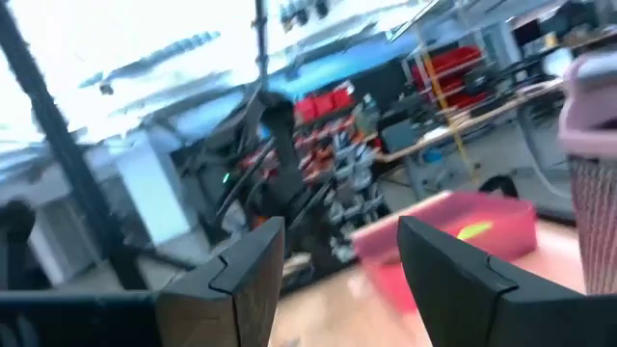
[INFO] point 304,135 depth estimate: 222 cm
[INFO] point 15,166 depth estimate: 391 cm
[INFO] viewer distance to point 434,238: 8 cm
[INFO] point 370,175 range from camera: 223 cm
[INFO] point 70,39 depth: 314 cm
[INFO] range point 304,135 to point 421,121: 107 cm
